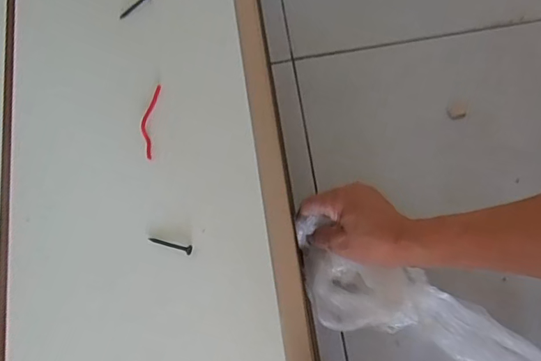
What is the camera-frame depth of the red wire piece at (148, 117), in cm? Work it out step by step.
Edge pixels: (158, 84), (148, 160)
True size across the line of sight ≈ 6.2 cm
Size in pixels = √((158 - 148)² + (160 - 84)²) = 77 px
Focal length ≈ 470 px
Distance = focal length × true size / size in pixels = 470 × 6.2 / 77 = 37.8 cm
